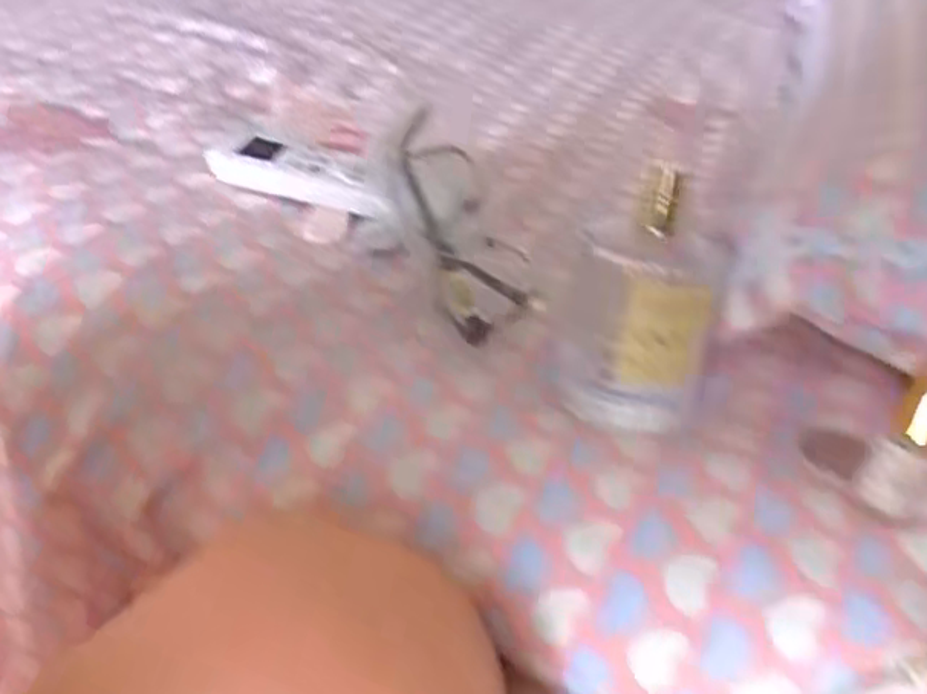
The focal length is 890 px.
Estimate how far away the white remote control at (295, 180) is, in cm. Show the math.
Edge pixels: (203, 157), (388, 203)
Physical span across the view ≈ 9.3 cm
Apparent span = sqrt((388 - 203)^2 + (203 - 157)^2) = 191 px
Distance = focal length * physical span / apparent span = 890 * 9.3 / 191 = 43.3 cm
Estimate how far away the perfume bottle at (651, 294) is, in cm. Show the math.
Edge pixels: (690, 117), (609, 429)
Physical span across the view ≈ 11.3 cm
Apparent span = sqrt((690 - 609)^2 + (429 - 117)^2) = 322 px
Distance = focal length * physical span / apparent span = 890 * 11.3 / 322 = 31.2 cm
